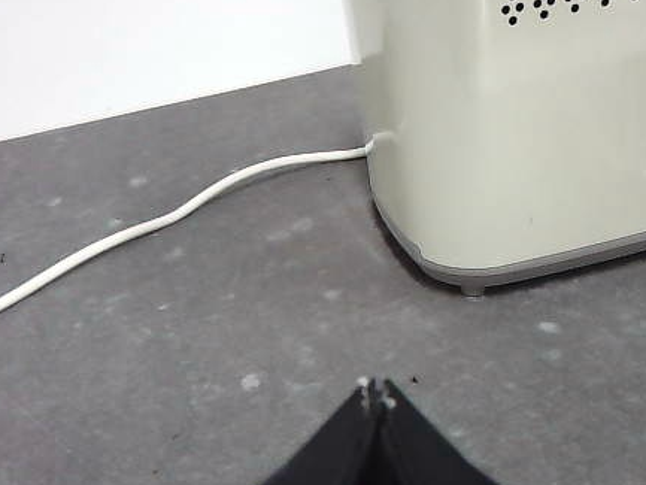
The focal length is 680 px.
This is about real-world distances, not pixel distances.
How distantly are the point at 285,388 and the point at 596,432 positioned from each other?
13.8 centimetres

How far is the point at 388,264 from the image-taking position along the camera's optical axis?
39.1 cm

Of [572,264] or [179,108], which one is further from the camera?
[179,108]

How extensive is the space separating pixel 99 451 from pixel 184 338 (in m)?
0.078

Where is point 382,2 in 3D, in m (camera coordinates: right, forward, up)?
(0.026, 0.292, 0.102)

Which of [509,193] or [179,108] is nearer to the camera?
[509,193]

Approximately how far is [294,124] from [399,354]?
13.28 inches

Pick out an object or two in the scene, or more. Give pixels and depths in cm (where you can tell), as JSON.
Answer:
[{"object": "white power cord", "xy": [129, 232]}, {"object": "toaster", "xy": [590, 85], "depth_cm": 28.9}]

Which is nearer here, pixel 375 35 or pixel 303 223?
pixel 375 35

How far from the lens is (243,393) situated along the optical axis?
0.319m

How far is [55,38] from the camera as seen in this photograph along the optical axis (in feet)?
2.224

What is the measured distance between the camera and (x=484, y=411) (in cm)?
28.0

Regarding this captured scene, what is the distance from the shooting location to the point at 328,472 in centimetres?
9.3

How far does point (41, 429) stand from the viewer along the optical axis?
1.064ft

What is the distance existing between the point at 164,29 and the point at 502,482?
58.2 cm

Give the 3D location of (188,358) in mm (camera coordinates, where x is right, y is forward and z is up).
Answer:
(-68, 349, -59)

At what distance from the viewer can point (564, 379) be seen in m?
0.287

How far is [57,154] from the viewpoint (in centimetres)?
64.7
